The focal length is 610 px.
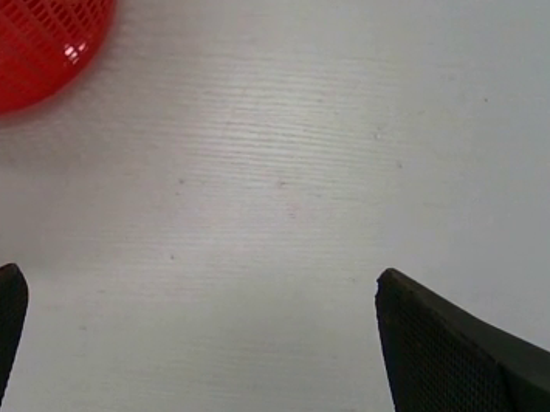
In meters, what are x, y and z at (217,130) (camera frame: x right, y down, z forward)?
(-0.038, -0.050, 0.400)

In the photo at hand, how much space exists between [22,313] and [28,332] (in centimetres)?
26.4

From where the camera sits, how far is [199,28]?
1.339 feet

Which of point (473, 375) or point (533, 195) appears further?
point (533, 195)

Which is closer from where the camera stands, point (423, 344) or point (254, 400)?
point (423, 344)

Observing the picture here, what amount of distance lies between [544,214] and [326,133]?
0.147 meters

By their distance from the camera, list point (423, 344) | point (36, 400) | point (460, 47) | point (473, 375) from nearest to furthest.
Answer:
point (473, 375), point (423, 344), point (36, 400), point (460, 47)

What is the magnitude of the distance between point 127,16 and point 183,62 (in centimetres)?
5.1

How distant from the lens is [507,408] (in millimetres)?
84

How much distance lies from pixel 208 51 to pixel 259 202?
0.352 feet

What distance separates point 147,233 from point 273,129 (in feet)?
0.350

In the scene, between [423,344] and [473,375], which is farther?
[423,344]

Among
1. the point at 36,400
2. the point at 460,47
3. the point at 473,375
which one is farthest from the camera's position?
the point at 460,47

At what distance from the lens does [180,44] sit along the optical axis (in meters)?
0.406

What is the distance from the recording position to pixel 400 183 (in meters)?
0.399

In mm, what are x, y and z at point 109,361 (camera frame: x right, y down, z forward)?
(-107, 100, 381)

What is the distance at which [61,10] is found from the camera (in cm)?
31.3

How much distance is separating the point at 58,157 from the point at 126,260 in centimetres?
8.4

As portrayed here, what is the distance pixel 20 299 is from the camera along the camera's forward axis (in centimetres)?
14.0

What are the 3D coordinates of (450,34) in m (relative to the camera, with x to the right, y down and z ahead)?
(0.115, -0.113, 0.411)

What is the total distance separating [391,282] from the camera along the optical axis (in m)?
0.141

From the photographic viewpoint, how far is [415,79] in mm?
407

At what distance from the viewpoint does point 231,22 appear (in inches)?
16.10
